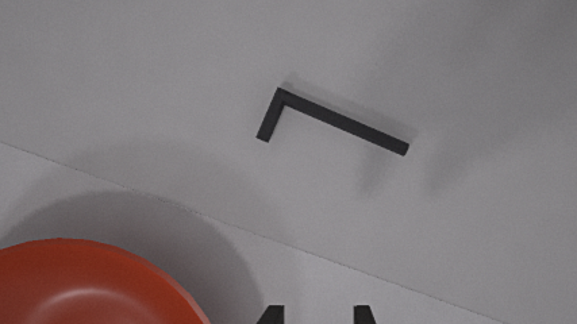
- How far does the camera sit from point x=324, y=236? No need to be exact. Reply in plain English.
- Somewhere near 25 cm.
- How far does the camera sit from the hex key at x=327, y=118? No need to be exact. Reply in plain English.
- Somewhere near 24 cm.
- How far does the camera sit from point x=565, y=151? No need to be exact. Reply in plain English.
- Somewhere near 23 cm.
